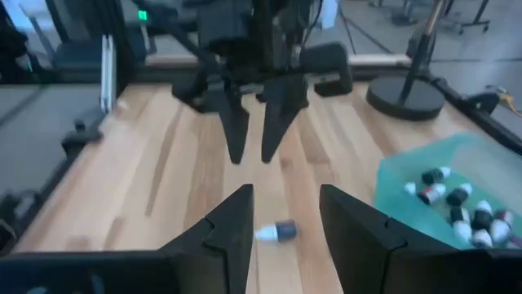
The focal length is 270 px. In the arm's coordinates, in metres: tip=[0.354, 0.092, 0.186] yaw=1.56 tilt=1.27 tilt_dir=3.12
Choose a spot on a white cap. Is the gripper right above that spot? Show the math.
White cap: at (483, 207)
Spot straight below the gripper: below the image
Gap right in the image ≈ 0.280 m
Gap up in the image ≈ 0.146 m
Image right, in the arm's axes = (cos(yaw), sin(yaw)) = (cos(1.56), sin(1.56)) = (0.011, 1.000)
Image up, in the arm's axes = (-sin(yaw), cos(yaw)) = (-1.000, 0.011)
Move = gap right × image right + gap up × image up = 0.280 × (0.011, 1.000) + 0.146 × (-1.000, 0.011) = (-0.143, 0.282) m
Goal = tip + move = (0.354, 0.092) + (-0.143, 0.282) = (0.211, 0.374) m
Length of the move = √((-0.143)² + 0.282²) = 0.316 m
Lined up (within 0.02 m)? 0.316 ≥ 0.02, so no
